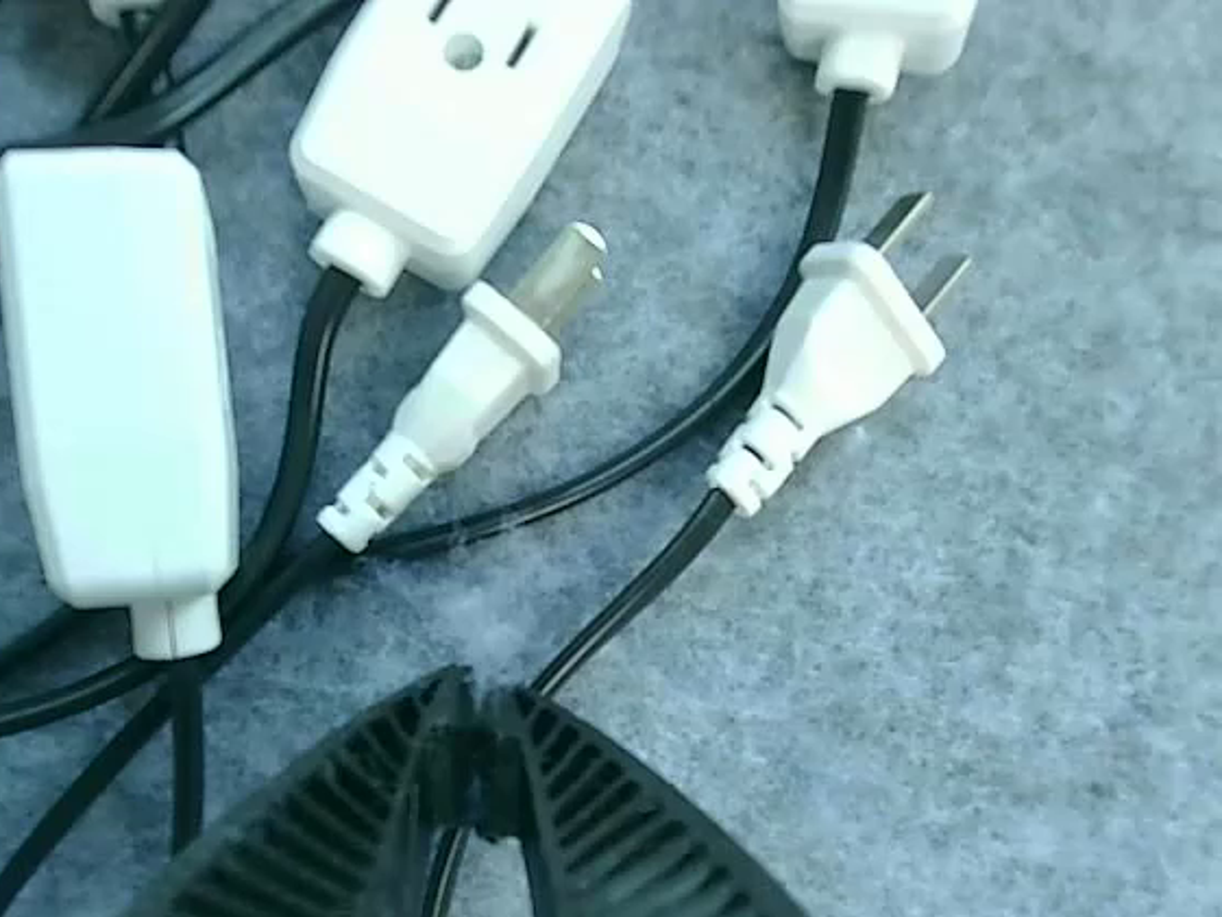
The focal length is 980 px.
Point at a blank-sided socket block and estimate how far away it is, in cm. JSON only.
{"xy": [107, 393], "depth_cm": 10.8}
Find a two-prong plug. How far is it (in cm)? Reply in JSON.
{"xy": [846, 327], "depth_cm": 13.5}
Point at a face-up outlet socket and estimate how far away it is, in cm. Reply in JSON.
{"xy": [462, 99], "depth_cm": 12.8}
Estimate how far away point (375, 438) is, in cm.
14.0
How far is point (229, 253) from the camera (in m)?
0.141
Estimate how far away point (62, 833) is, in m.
0.122
